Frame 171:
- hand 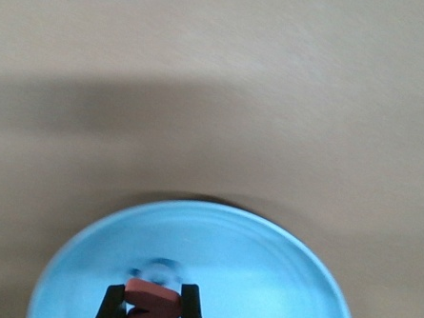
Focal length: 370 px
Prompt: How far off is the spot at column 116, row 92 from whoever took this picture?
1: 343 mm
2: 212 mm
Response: 2

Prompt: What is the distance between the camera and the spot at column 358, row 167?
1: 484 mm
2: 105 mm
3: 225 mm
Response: 3

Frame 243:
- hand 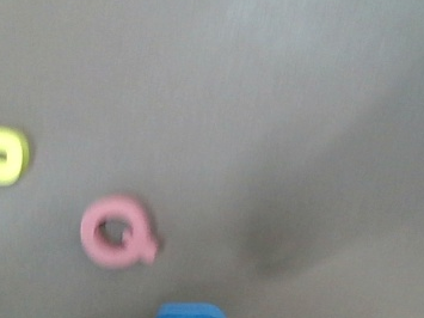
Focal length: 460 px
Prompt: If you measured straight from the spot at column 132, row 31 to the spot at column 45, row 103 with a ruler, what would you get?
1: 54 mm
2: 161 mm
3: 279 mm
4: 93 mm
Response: 1

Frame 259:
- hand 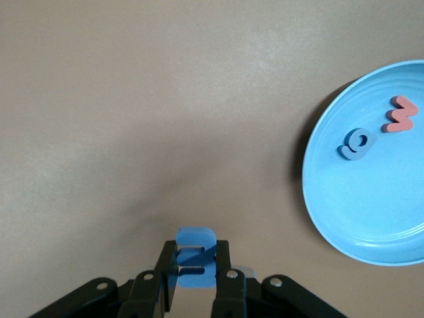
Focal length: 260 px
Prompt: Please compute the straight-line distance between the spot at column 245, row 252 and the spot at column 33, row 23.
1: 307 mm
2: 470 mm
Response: 1

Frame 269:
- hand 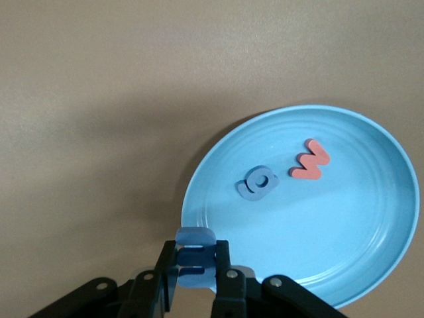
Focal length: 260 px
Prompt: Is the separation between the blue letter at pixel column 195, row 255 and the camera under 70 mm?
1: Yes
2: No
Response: 2

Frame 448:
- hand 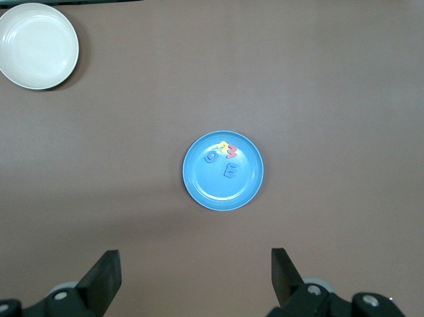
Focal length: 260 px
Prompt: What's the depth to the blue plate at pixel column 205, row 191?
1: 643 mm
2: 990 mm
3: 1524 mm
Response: 1

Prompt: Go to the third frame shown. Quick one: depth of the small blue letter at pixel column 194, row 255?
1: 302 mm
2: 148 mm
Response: 2

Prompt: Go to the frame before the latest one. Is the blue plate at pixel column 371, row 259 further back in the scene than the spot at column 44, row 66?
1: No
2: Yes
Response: 2

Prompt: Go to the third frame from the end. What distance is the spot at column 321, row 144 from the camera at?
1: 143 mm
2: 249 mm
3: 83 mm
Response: 2

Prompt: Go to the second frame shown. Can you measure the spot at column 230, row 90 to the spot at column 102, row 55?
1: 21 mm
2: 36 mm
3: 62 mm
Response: 3

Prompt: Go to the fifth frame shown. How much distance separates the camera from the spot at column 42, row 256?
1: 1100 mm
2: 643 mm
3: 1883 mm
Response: 2

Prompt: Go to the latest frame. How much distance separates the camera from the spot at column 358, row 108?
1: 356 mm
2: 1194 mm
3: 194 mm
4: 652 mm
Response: 4

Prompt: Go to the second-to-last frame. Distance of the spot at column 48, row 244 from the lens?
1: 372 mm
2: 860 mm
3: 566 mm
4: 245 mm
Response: 4

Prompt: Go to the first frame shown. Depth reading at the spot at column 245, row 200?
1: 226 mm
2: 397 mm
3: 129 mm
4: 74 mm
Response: 1

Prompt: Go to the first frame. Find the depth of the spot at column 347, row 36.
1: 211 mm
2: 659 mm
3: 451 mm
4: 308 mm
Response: 1

